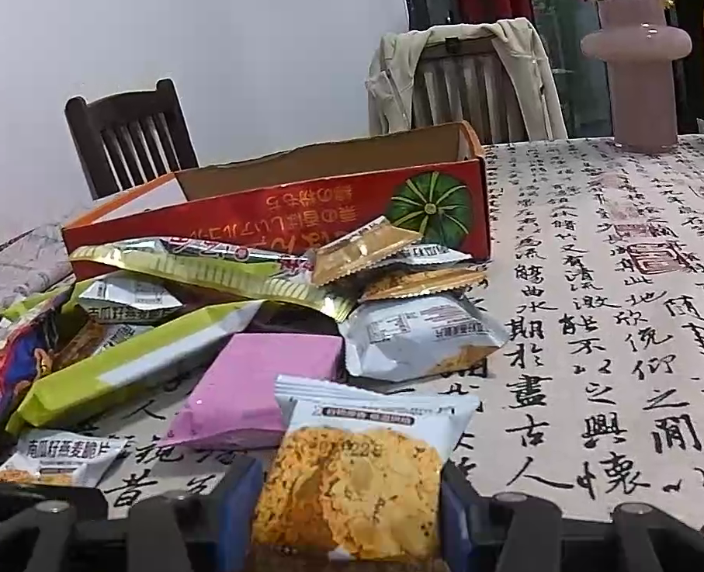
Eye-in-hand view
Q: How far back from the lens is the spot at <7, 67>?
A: Close to 892 mm.
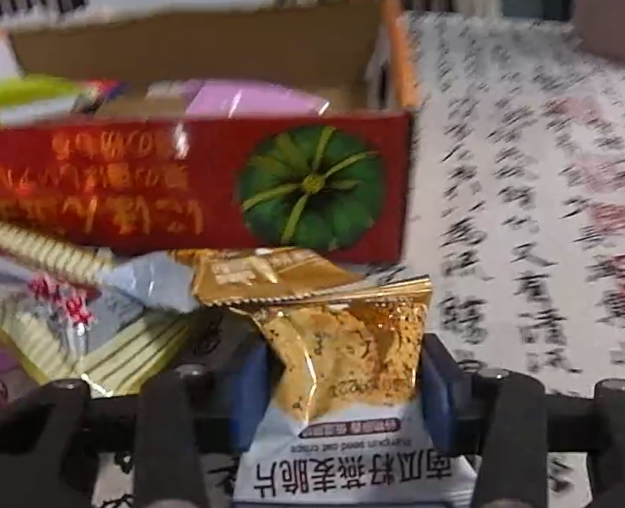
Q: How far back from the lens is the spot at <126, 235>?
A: Close to 239 mm.
